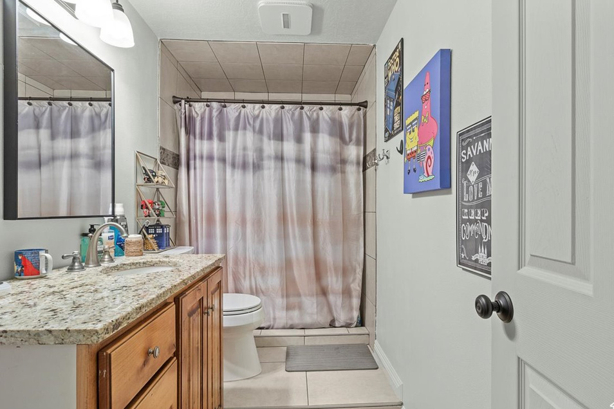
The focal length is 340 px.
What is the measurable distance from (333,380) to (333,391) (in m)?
0.12

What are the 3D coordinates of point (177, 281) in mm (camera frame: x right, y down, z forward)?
(-404, 241, 1061)

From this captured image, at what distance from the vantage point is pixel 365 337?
2.64 m

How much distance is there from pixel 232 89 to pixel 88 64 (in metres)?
1.95

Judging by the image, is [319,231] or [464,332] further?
[319,231]

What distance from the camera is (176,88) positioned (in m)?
2.83

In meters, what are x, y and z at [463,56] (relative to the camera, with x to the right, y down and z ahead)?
(0.54, -0.51, 1.17)

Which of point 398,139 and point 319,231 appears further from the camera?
point 319,231

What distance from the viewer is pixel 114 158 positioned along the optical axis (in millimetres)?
1800

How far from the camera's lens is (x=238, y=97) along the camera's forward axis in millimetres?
3525

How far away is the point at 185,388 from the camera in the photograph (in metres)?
1.14

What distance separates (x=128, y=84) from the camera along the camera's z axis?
6.47ft

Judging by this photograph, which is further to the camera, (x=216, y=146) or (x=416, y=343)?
(x=216, y=146)

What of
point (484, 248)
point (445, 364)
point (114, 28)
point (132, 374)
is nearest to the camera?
point (132, 374)

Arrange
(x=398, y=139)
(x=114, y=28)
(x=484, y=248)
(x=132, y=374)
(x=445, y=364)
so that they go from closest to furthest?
(x=132, y=374) < (x=484, y=248) < (x=445, y=364) < (x=114, y=28) < (x=398, y=139)

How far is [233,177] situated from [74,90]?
1.41 metres

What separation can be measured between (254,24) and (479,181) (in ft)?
6.12

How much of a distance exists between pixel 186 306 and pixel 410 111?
4.35 feet

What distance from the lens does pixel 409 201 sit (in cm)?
175

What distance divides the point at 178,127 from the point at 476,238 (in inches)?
96.3

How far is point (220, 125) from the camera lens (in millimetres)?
2785

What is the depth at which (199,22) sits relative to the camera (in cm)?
223

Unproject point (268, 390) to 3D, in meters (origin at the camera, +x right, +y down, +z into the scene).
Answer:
(-0.23, 1.09, 1.98)
